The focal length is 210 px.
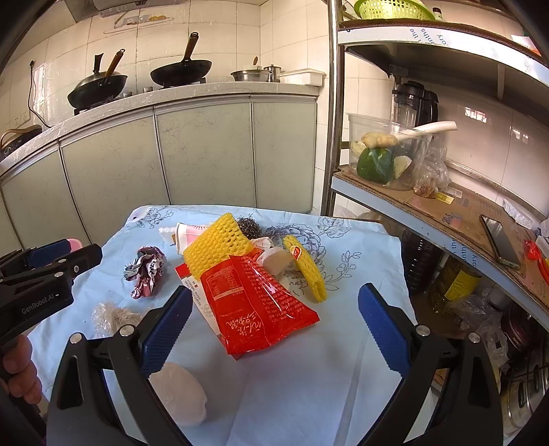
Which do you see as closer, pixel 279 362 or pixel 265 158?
pixel 279 362

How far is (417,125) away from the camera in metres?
0.466

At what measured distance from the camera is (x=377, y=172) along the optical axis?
0.439m

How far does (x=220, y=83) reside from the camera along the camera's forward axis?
655 millimetres

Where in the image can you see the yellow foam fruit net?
(218,245)

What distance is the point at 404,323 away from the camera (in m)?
0.070

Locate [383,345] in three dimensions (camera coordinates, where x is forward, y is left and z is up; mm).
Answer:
(76, -49, -54)

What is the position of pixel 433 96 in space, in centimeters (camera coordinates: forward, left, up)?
(38.3, -44.8, 36.8)

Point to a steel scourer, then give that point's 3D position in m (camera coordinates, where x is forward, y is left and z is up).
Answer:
(248, 225), at (0.291, 0.037, 0.001)

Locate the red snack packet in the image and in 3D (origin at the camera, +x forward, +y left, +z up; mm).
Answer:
(254,302), at (185, 19, -70)

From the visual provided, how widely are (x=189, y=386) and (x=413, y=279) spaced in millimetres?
754

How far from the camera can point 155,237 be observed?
1.146 feet

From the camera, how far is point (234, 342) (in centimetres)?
15.5

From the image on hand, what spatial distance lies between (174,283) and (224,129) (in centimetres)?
69.8

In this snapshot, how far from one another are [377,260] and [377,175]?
0.243 m

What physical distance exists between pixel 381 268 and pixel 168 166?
769mm

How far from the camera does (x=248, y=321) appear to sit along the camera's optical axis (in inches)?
6.77

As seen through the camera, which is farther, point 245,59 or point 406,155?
point 245,59

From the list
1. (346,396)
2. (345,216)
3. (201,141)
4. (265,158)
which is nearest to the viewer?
(346,396)

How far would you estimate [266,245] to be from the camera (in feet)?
0.833
